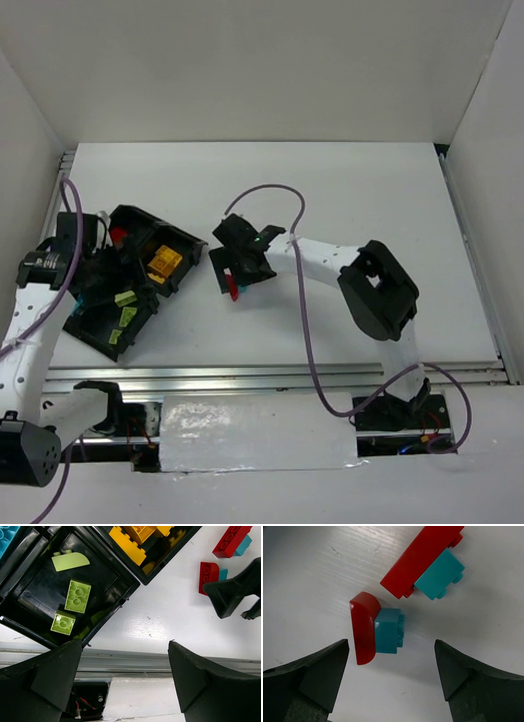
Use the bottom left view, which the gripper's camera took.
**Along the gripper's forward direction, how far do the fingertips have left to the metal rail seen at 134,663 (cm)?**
~9.3 cm

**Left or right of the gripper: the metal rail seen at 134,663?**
right

